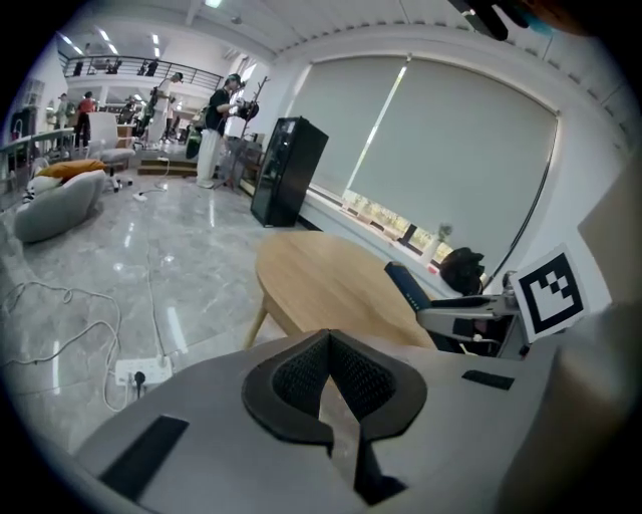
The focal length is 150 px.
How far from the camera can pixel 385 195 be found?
139.6cm

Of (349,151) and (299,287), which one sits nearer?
(299,287)

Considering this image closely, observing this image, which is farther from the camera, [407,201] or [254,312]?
[407,201]

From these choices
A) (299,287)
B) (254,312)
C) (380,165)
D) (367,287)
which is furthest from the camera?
(380,165)

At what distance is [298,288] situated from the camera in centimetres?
27.6

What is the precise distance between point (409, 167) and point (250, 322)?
171.2cm

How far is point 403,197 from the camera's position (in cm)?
129.6

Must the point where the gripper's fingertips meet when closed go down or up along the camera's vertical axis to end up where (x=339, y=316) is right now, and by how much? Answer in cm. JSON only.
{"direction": "down", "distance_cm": 5.6}

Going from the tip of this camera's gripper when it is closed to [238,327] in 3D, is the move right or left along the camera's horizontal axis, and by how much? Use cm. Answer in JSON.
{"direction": "left", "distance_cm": 37.3}

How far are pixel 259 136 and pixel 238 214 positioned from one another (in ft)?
5.863

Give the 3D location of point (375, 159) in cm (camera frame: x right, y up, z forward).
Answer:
(53.3, 99.8, 137.5)

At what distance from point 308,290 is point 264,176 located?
145.7cm

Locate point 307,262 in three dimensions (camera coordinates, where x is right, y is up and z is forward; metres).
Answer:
(-0.040, -0.018, 0.364)

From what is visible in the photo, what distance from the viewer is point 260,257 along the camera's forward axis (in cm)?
30.8

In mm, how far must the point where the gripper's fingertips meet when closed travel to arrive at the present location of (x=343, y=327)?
147

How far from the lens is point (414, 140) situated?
1.107m

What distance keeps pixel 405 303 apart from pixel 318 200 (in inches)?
59.20

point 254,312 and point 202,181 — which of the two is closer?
point 254,312

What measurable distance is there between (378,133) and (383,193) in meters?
0.673

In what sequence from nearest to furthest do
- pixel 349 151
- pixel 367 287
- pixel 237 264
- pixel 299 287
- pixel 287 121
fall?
pixel 299 287
pixel 367 287
pixel 237 264
pixel 287 121
pixel 349 151

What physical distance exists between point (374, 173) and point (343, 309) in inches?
61.54

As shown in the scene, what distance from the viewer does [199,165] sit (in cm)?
149.1

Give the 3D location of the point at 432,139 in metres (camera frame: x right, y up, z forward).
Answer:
(0.997, 1.069, 1.007)

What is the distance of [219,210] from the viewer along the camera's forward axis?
1.323 meters

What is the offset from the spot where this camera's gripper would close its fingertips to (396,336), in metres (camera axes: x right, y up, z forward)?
(0.135, -0.107, 0.151)

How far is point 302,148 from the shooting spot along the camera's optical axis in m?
1.157

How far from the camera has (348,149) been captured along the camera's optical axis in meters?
1.522
